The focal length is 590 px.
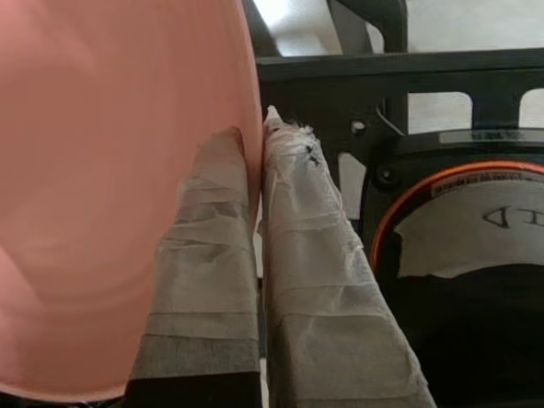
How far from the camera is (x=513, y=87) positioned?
23.0 centimetres

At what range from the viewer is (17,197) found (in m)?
0.202

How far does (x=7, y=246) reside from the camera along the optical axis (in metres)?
0.206

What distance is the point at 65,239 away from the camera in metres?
0.201

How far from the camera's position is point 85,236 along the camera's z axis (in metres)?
0.199

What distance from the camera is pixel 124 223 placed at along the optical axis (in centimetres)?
19.1

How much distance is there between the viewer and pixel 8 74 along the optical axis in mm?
189

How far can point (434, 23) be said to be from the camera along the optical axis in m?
0.651

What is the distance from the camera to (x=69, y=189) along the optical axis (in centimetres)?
19.7
